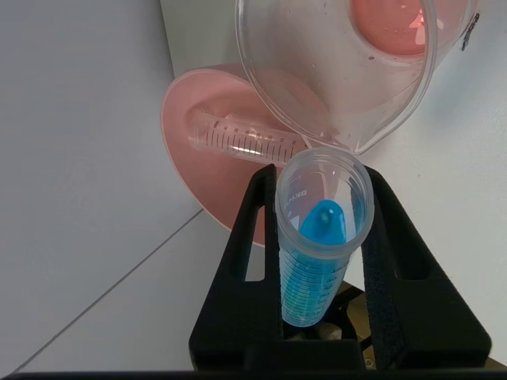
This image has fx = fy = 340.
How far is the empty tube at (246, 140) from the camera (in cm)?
25.7
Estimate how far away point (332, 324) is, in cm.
106.7
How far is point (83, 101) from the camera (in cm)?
27.3
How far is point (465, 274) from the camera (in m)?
0.29
